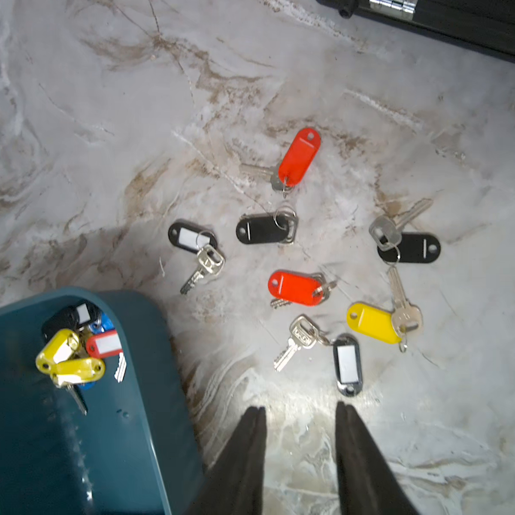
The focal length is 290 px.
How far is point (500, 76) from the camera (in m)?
0.22
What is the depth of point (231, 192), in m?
0.26
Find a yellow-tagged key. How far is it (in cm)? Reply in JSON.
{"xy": [368, 320], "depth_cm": 24.1}
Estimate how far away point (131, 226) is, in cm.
27.9
